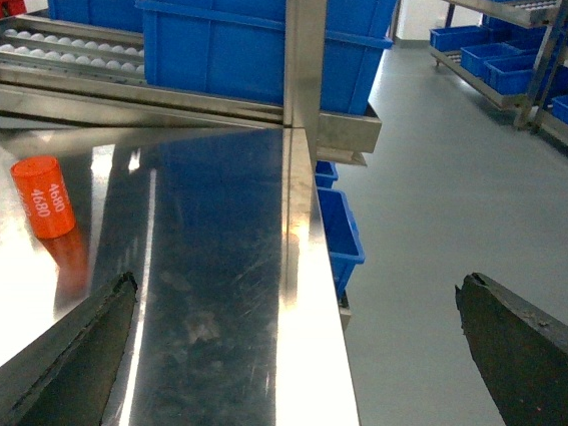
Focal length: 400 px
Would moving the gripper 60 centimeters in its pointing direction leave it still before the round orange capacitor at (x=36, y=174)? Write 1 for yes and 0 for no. 0
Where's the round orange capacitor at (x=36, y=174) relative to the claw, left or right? left
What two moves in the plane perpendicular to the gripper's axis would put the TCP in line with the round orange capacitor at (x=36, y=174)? 24.3 centimeters left, 12.0 centimeters down
